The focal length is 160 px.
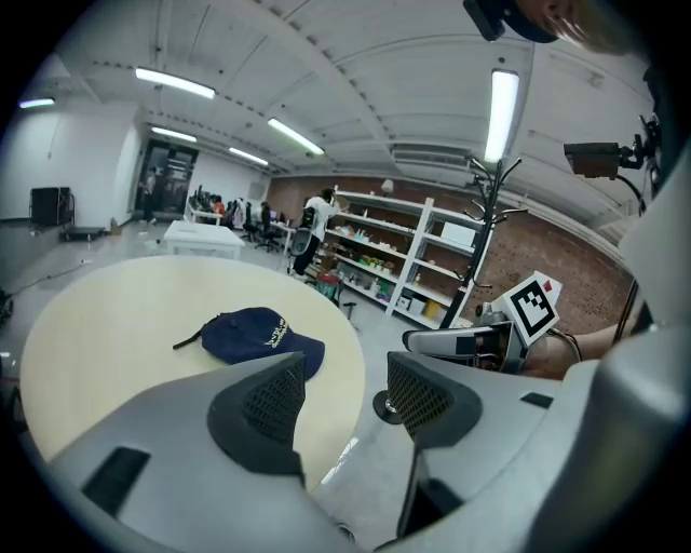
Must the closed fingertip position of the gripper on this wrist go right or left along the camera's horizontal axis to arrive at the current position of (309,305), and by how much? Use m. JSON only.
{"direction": "left", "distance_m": 0.157}

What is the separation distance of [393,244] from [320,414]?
3.269m

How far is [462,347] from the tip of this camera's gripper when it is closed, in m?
0.132

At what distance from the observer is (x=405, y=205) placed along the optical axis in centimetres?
256.1

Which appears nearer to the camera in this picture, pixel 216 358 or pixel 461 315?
pixel 216 358

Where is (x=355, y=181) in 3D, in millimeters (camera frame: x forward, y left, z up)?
(3730, -200, 2287)

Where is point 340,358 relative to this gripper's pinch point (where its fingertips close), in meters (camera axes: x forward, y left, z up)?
(0.279, 0.026, -0.160)

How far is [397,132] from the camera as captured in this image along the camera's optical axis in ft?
6.746

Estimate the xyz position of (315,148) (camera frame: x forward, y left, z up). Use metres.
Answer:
(2.647, 0.609, 2.409)

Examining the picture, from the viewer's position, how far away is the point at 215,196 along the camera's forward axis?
3275mm

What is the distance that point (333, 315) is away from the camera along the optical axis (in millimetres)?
592

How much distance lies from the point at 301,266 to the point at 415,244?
1931 mm

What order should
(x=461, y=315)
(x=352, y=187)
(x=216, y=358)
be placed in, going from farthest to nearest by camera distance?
(x=352, y=187)
(x=461, y=315)
(x=216, y=358)

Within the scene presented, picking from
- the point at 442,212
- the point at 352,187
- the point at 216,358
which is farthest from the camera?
the point at 352,187

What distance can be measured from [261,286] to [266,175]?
6.616 meters

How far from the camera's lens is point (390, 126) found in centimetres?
197.9

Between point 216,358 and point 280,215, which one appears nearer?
point 216,358

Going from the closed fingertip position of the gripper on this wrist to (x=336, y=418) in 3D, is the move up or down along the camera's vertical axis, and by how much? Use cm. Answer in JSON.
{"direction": "down", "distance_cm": 19.8}

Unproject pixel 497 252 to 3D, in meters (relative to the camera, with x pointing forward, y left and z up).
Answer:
(2.186, -2.529, 0.374)

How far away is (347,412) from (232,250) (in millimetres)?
1317

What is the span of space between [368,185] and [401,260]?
196.5 centimetres

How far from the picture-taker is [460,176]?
6.914 ft

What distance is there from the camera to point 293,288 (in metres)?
0.713

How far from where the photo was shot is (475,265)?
728mm

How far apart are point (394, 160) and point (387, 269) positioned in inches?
78.34

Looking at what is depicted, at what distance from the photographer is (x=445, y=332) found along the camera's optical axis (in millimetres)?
168

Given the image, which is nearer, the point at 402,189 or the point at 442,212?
the point at 442,212
